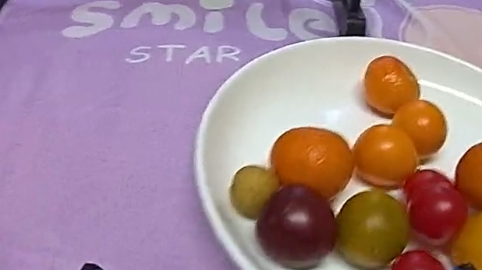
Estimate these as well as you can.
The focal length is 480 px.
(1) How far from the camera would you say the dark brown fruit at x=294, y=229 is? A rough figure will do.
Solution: 215 mm
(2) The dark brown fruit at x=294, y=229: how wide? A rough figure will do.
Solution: 37 mm
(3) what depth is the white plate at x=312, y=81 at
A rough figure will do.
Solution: 333 mm
